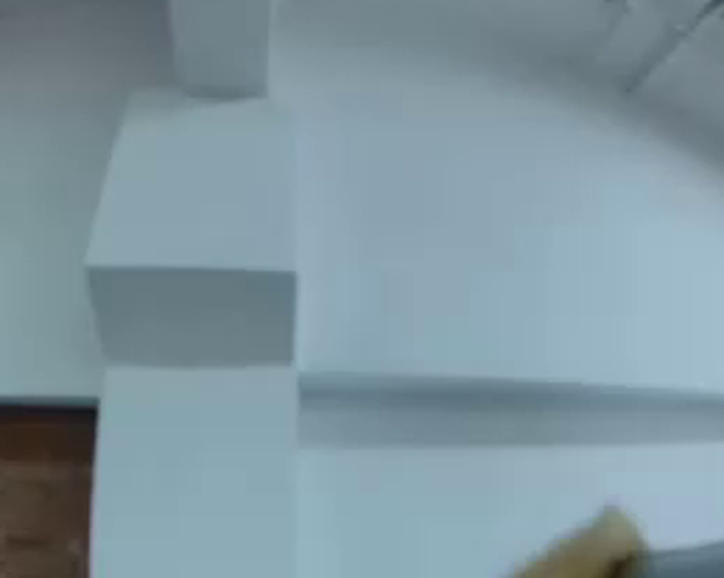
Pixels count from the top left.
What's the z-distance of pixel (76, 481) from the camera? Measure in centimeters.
About 78.4 cm

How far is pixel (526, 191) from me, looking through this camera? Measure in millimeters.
About 1278 mm

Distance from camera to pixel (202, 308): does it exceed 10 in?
Yes

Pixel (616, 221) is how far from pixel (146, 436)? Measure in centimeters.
About 149.8 cm

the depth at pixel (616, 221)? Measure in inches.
About 52.6 in

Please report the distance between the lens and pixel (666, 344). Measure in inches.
About 45.4 in

